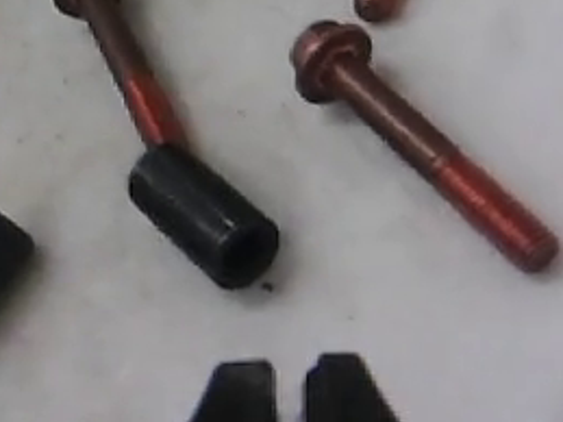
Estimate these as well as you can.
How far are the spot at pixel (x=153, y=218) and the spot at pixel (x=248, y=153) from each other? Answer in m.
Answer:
roughly 0.03 m
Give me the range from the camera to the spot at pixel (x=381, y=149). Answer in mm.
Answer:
roughly 235 mm
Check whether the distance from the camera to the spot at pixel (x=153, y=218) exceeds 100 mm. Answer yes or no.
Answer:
yes
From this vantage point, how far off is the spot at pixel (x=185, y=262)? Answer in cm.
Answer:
roughly 24 cm
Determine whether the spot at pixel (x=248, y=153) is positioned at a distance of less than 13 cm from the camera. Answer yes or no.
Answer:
no
